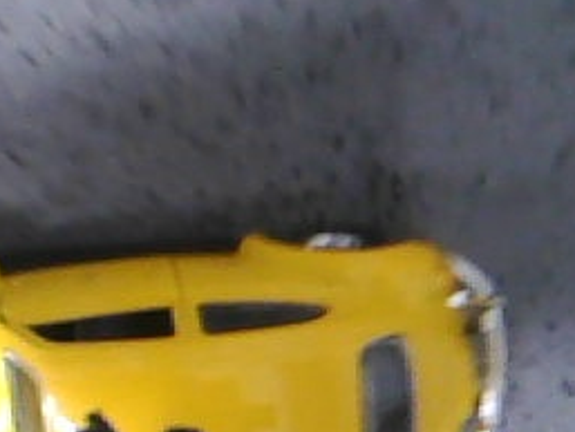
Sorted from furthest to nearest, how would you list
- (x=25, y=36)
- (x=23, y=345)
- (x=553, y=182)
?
(x=553, y=182) > (x=25, y=36) > (x=23, y=345)

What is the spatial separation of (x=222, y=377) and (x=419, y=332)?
3.2 cm

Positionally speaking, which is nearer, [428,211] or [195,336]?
[195,336]

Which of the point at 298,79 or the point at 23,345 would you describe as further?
the point at 298,79

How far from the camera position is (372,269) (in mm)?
171

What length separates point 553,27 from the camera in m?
0.20

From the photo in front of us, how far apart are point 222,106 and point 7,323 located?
5.7cm

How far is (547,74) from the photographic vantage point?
0.20 metres

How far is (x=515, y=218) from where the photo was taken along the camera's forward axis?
20.2cm

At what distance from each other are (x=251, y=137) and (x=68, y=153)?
0.105ft

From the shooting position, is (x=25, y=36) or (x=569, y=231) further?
(x=569, y=231)

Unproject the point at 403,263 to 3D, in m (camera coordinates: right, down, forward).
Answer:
(0.018, 0.007, 0.172)

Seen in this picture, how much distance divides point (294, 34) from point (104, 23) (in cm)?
3.3

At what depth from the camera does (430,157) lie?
0.649ft

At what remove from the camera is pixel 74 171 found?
7.36 inches

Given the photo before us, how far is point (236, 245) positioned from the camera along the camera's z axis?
0.19 meters

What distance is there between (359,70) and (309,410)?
0.06m

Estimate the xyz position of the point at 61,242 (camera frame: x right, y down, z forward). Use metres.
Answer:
(-0.039, 0.005, 0.189)

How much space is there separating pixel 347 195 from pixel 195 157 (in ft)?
0.09

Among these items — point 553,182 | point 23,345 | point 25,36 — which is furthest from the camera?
point 553,182

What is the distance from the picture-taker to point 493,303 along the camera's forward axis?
0.18 metres

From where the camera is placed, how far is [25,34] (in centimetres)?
18.1

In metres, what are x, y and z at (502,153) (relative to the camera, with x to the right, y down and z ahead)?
(0.037, -0.011, 0.200)
